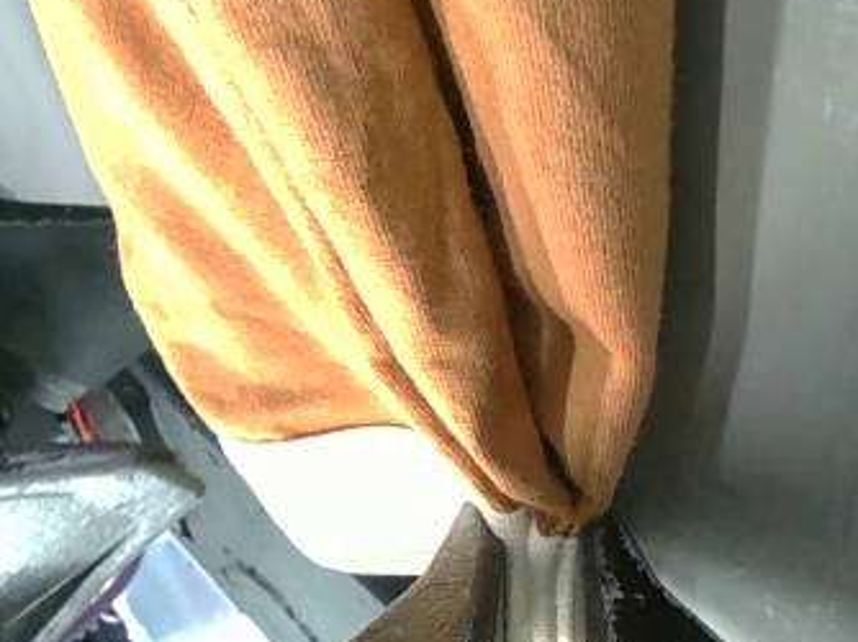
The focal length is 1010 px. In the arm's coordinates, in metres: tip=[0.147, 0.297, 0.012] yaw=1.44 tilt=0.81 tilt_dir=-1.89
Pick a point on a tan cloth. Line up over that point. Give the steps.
Tan cloth: pixel (258, 32)
Where the gripper would land: (578, 496)
Offset right in the image ≈ -0.009 m
Offset up in the image ≈ 0.078 m
Image right, in the arm's axes = (cos(yaw), sin(yaw)) = (cos(1.44), sin(1.44)) = (0.130, 0.991)
Image up, in the arm's axes = (-sin(yaw), cos(yaw)) = (-0.991, 0.130)
Move = offset right * image right + offset up * image up = -0.009 * (0.130, 0.991) + 0.078 * (-0.991, 0.130) = (-0.078, 0.001) m
New position = tip + move = (0.147, 0.297) + (-0.078, 0.001) = (0.069, 0.298) m
Length of the move = sqrt((-0.078)^2 + 0.001^2) = 0.078 m
Lined up to begin with (within 0.02 m)? 0.078 >= 0.02, so no
